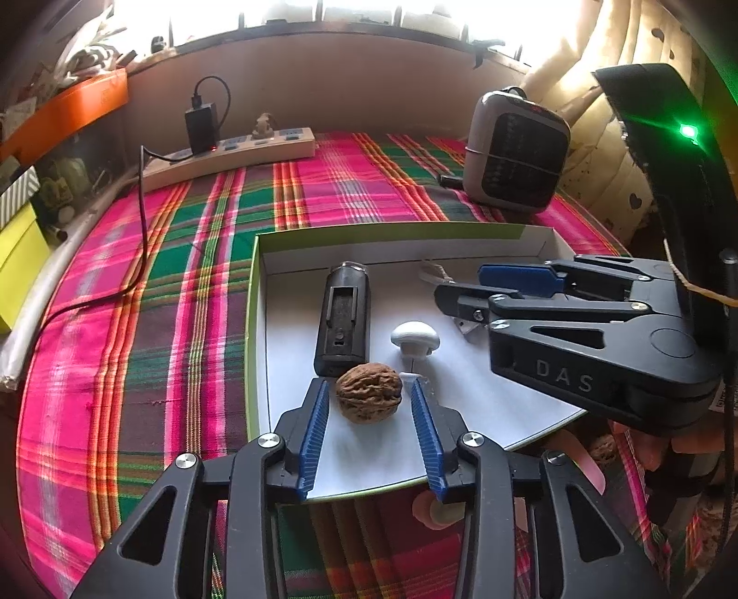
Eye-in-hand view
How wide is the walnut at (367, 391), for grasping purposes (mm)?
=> 28 mm.
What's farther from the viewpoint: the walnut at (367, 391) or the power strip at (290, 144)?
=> The power strip.
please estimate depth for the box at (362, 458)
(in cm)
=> 12 cm.
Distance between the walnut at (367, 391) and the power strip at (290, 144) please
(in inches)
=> 13 in.
